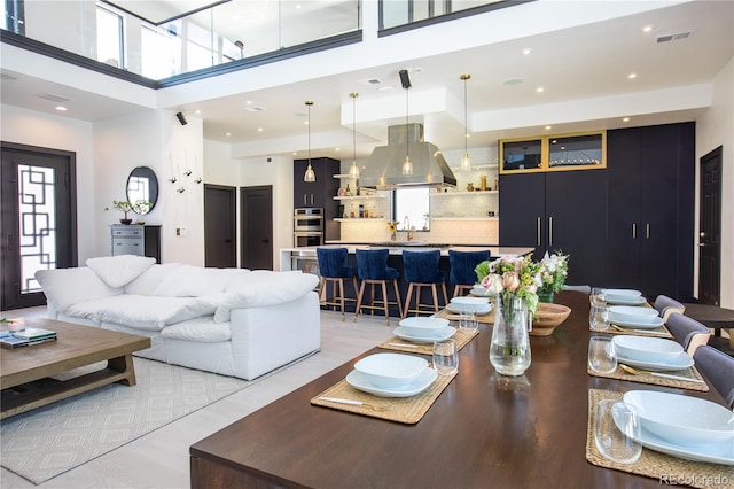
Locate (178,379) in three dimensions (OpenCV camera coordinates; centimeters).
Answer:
(-152, 109, 350)

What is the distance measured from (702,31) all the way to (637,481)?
5120 mm

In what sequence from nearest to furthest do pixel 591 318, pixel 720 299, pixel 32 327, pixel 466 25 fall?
1. pixel 591 318
2. pixel 32 327
3. pixel 466 25
4. pixel 720 299

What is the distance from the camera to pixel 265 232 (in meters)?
9.85

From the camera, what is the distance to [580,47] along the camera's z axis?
4508 mm

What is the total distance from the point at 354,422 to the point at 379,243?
7165 millimetres

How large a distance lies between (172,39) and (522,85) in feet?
17.4

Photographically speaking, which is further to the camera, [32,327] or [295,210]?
[295,210]

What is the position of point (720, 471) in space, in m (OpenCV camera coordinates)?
(0.70, 0.45, 0.85)

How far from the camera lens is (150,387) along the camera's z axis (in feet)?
10.9

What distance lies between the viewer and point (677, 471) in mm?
856

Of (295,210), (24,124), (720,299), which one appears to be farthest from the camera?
(295,210)

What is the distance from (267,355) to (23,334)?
1756mm

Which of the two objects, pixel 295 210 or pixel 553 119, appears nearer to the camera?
pixel 553 119

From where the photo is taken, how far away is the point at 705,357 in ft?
5.29

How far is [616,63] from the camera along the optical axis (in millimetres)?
5020

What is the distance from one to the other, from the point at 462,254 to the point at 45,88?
593 centimetres

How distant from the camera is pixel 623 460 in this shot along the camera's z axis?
34.5 inches

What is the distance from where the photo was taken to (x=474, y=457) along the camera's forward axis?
905 millimetres

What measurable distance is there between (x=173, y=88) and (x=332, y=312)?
421 cm

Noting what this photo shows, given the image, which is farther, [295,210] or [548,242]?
[295,210]

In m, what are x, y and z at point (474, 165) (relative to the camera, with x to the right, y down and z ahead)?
(2.09, -1.53, 8.44)

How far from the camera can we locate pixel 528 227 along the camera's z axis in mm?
7785
